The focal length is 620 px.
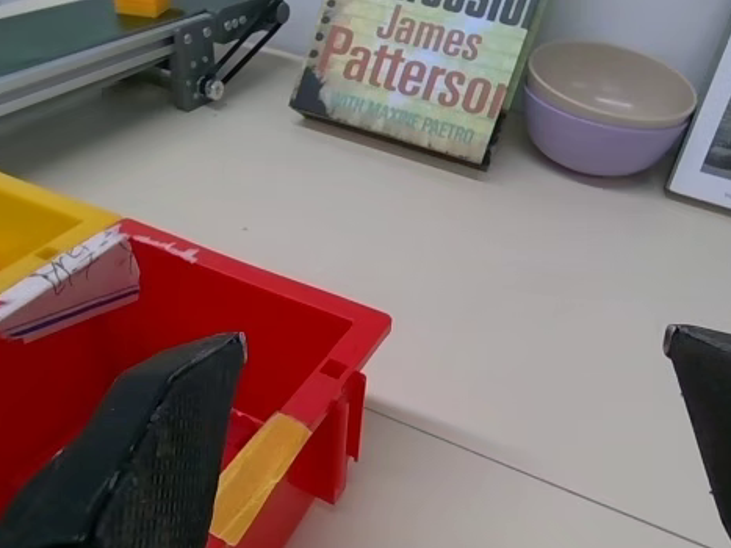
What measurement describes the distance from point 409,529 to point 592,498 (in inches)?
3.23

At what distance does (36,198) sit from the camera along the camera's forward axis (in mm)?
256

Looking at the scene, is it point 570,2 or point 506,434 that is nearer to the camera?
point 506,434

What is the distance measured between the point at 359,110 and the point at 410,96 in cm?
4.3

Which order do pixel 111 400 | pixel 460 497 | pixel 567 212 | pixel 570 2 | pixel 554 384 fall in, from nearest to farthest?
pixel 111 400 < pixel 460 497 < pixel 554 384 < pixel 567 212 < pixel 570 2

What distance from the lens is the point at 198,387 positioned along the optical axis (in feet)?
0.273

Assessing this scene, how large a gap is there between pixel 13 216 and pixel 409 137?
11.70 inches

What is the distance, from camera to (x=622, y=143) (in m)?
0.464

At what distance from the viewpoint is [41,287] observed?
209 mm

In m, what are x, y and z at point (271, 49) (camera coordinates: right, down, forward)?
(-0.098, -0.235, 0.657)

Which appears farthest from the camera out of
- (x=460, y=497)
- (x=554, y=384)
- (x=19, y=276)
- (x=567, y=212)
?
(x=567, y=212)

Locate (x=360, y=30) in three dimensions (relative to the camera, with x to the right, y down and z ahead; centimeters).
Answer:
(-0.3, -19.4, 49.8)

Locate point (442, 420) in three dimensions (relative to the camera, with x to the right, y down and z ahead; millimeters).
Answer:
(36, 68, 284)

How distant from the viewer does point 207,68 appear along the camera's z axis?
531 millimetres

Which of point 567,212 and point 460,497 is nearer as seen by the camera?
point 460,497

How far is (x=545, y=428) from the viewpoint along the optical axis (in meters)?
0.285

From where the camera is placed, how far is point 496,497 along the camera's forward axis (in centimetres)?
25.3

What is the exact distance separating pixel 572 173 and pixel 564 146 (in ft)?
0.101

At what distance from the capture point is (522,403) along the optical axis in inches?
11.66

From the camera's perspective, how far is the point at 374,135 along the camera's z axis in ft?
1.724

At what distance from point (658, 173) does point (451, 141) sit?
7.65 inches

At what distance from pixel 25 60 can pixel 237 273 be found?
0.279 m

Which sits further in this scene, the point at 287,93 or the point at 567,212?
the point at 287,93
